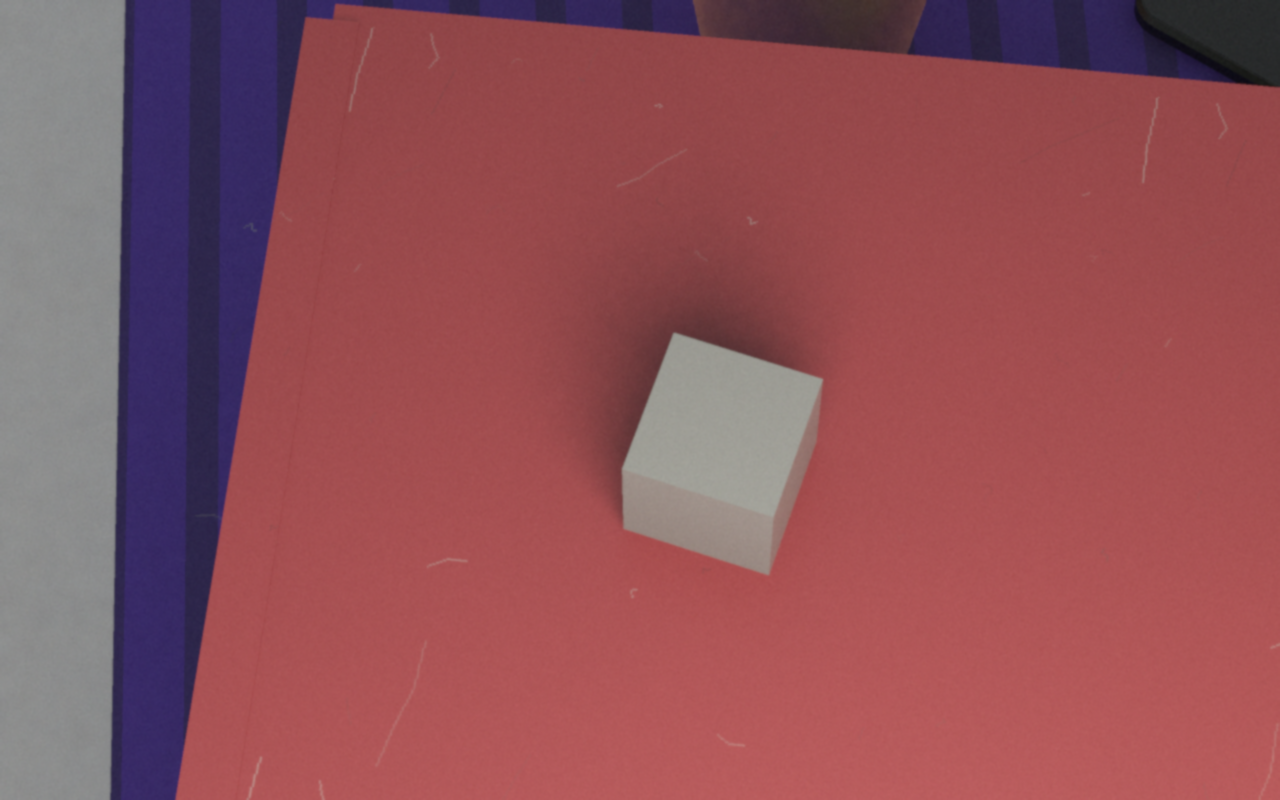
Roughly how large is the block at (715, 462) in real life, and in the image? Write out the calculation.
Actual size ≈ 3.4 cm
Edges: (688, 549), (750, 357)
Size in pixels = √((750 - 688)² + (549 - 357)²) = 202 px
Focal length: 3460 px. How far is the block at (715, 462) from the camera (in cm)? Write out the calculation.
Distance from the camera = focal length × actual size / size in pixels = 3460 × 3.4 / 202 = 58.2 cm
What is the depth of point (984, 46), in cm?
103.5
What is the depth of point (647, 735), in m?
0.552
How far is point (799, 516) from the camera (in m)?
0.568
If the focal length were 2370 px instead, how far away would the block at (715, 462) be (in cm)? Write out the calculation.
Distance from the camera = focal length × actual size / size in pixels = 2370 × 3.4 / 202 = 39.9 cm
